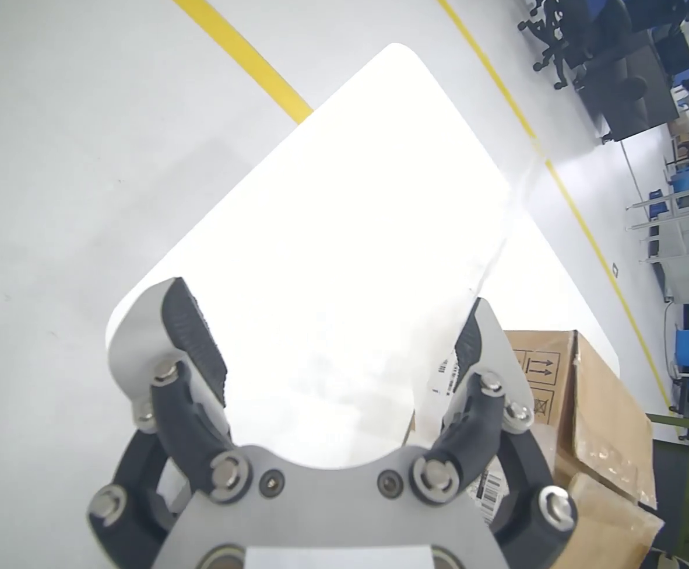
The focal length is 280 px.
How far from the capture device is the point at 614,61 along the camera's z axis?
90.92 inches

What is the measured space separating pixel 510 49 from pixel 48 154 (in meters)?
2.80

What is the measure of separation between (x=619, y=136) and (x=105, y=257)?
4270 millimetres

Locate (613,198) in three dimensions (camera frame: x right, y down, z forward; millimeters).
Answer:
(2813, -896, 2821)

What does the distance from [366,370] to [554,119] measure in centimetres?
294.7

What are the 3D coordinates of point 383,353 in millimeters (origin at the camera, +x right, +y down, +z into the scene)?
(49, 86, 351)

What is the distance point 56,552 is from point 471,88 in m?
2.59

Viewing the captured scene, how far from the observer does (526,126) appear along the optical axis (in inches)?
77.63

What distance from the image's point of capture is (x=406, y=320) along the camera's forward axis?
0.38m

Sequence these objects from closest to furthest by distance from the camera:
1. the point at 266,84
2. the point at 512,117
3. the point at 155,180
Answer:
the point at 155,180
the point at 266,84
the point at 512,117

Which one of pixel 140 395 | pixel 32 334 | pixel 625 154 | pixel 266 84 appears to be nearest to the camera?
pixel 140 395

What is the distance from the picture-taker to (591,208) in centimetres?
245.8

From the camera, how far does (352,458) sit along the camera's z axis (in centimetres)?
31.3

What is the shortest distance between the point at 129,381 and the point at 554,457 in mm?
304

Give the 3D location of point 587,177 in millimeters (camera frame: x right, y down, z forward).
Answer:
(2212, -977, 2481)

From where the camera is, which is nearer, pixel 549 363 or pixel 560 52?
pixel 549 363

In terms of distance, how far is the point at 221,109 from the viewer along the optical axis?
0.87 metres

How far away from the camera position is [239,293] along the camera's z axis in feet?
0.88

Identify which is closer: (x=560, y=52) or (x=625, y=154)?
(x=560, y=52)

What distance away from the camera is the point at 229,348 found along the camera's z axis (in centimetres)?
25.8

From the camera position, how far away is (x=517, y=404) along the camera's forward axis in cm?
8.3

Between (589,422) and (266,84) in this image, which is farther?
(266,84)

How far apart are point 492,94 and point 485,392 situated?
2.32 m
